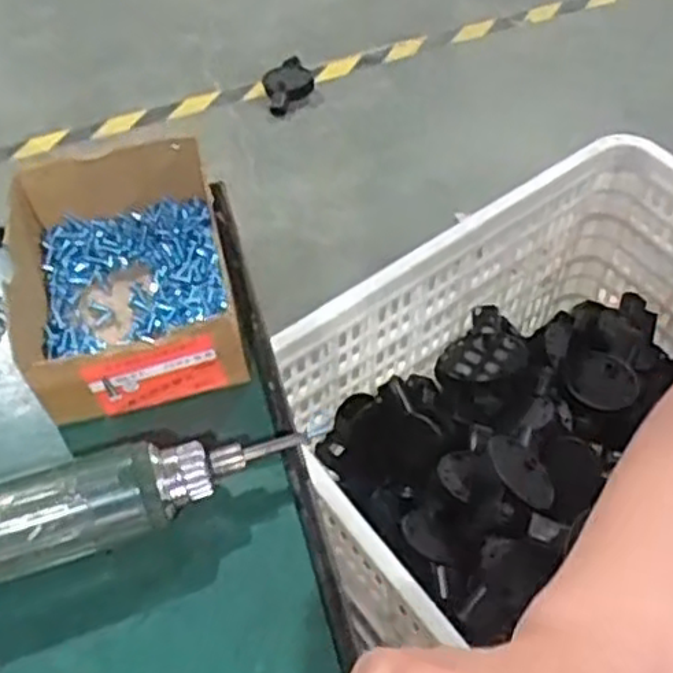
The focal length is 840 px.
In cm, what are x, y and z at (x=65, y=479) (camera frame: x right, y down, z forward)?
(-11.8, 6.2, 36.1)

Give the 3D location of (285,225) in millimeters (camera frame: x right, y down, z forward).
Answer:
(-98, -214, 1619)

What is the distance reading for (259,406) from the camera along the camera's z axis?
1.392 feet

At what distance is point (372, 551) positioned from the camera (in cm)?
77.8

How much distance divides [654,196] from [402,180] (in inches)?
25.01

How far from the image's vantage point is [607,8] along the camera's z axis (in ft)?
8.56

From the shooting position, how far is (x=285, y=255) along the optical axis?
1.62 metres

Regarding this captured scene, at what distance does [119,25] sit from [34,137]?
1.471 ft

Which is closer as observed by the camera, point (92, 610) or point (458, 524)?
point (92, 610)

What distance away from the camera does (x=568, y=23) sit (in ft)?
7.63

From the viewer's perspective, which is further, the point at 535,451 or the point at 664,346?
the point at 664,346

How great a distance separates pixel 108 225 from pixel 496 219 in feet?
2.24

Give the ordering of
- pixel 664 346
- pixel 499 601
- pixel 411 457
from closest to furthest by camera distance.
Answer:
pixel 499 601
pixel 411 457
pixel 664 346

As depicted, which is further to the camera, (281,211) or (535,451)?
(281,211)

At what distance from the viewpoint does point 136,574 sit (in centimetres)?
38.0

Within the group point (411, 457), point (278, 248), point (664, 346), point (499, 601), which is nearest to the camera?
point (499, 601)

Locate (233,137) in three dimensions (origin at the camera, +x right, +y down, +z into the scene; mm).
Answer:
(-204, -393, 1659)

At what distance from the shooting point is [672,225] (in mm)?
1163

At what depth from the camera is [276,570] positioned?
1.230 feet

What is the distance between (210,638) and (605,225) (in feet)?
3.49

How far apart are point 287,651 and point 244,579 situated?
0.123 ft

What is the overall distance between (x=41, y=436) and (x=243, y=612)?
5.55 inches

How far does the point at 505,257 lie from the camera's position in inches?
44.89
